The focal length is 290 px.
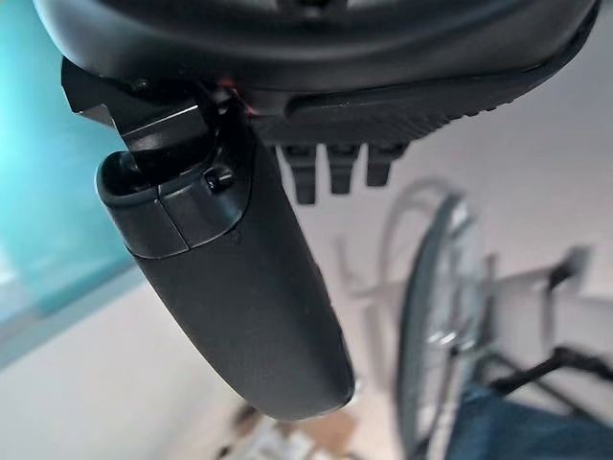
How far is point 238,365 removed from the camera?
82mm

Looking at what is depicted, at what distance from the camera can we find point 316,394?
9.0cm

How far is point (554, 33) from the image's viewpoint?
0.047 meters

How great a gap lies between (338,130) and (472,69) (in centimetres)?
2.9

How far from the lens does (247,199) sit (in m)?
0.062

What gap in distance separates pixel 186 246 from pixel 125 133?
0.024m

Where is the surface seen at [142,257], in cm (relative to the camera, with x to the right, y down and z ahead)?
(-3.6, 0.4, 6.4)

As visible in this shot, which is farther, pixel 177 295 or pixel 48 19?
pixel 177 295

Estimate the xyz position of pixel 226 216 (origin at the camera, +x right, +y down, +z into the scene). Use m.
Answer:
(-0.017, -0.005, 0.061)

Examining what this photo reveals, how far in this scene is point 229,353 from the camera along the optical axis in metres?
0.079

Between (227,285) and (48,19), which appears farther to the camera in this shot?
(227,285)

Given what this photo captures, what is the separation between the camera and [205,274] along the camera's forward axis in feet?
0.217

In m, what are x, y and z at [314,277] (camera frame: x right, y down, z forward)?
(0.003, 0.010, 0.079)

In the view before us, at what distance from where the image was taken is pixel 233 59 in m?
0.046

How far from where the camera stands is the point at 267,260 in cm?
6.7

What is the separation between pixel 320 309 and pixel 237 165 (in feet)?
0.147

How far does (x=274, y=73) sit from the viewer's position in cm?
4.9

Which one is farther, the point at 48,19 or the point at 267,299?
the point at 267,299

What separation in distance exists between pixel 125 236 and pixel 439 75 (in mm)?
69

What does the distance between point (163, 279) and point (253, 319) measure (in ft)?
0.077
